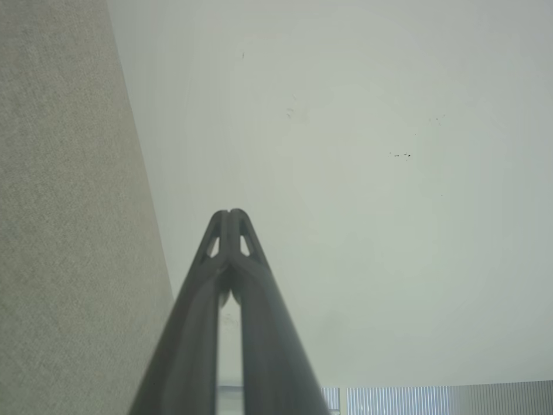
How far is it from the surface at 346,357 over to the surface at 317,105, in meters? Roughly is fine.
It's about 0.86 m.
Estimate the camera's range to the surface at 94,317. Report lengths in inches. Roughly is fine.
Somewhere near 9 in.
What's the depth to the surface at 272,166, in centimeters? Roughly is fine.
It's roughly 65 cm from the lens.
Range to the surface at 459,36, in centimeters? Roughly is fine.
53 cm or so.
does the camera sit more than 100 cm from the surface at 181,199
No
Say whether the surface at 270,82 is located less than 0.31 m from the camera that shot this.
No
